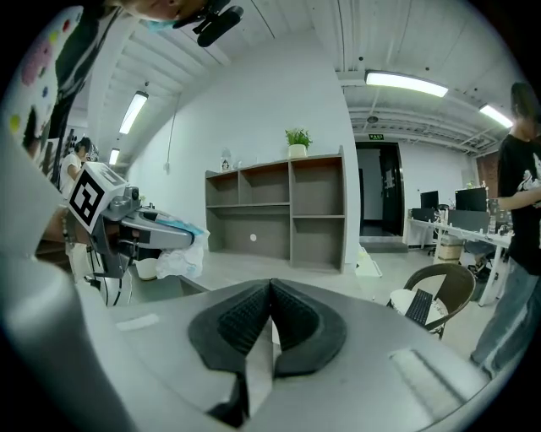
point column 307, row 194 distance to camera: 71.4cm
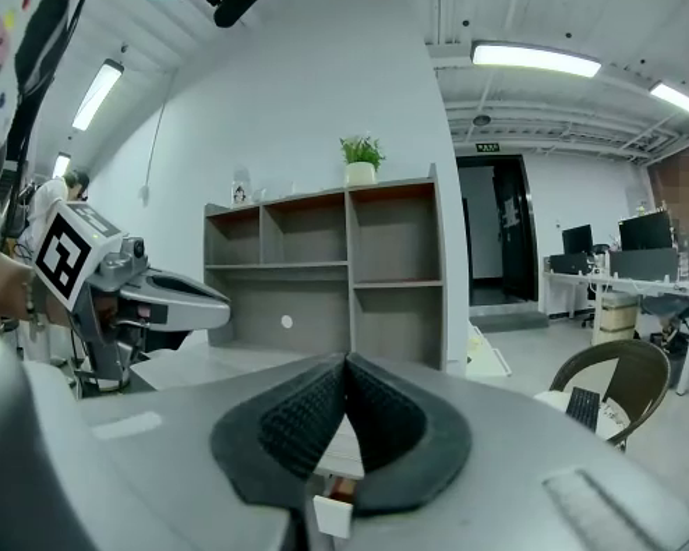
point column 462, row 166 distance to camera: 312.6cm
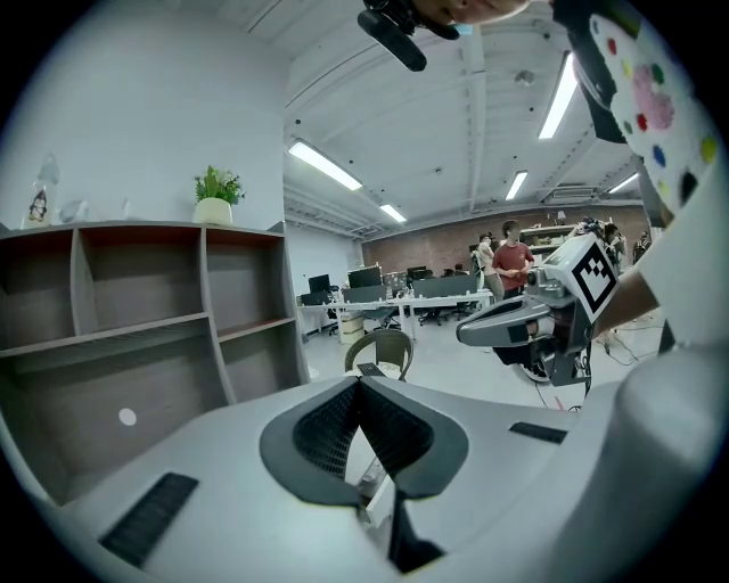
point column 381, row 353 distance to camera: 138.1cm
